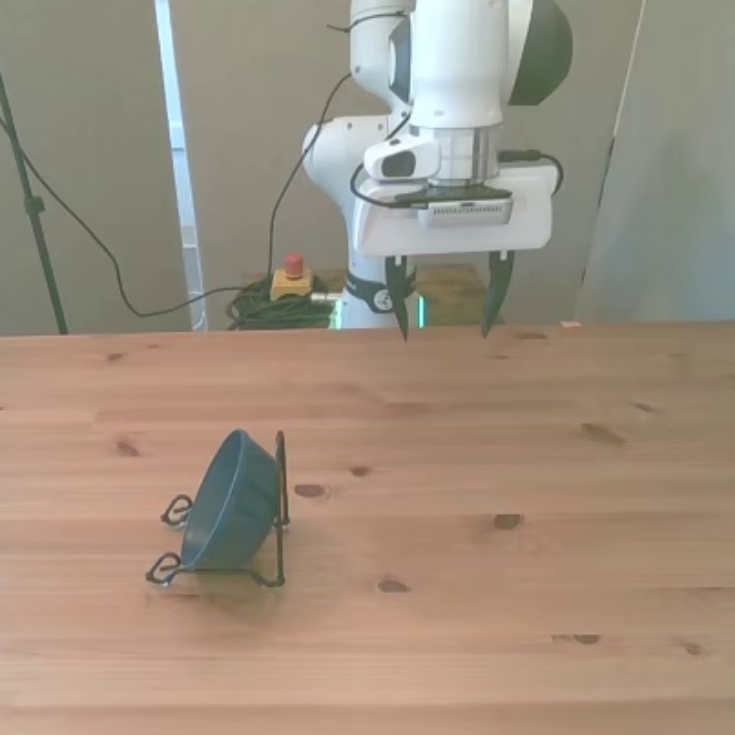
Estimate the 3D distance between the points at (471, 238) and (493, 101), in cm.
12.9
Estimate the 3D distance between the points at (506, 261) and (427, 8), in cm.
25.2
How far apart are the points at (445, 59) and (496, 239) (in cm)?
18.1
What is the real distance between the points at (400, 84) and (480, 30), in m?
0.102
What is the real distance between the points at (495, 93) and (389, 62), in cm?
12.2
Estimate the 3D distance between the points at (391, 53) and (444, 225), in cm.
17.4
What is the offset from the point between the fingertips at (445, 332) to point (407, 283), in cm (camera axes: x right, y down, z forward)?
-4.8, -4.9, -3.6
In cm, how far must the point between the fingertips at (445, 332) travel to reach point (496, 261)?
9.4
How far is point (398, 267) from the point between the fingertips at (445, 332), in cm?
9.8
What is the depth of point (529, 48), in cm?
68.4
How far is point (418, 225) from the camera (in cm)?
70.6
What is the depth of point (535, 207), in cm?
69.5
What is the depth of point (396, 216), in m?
0.705
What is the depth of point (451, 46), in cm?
61.1
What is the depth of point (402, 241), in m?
0.713
